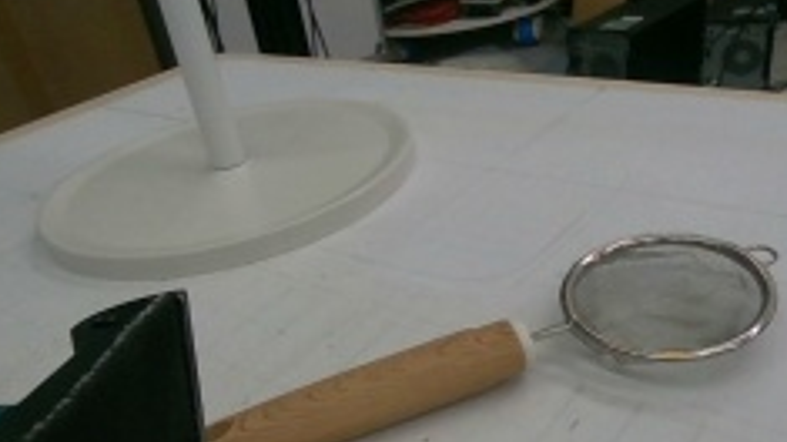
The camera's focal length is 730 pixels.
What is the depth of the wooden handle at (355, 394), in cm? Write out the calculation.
Actual size ~ 1.8 cm
Opposite edges: (348, 374), (368, 431)
Size in the image = sqrt((368 - 348)**2 + (431 - 374)**2) = 60 px
Distance from the camera = focal length * actual size / size in the image = 730 * 1.8 / 60 = 21.9 cm
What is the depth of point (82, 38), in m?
1.928
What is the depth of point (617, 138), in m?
0.389
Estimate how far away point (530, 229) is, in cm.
32.1
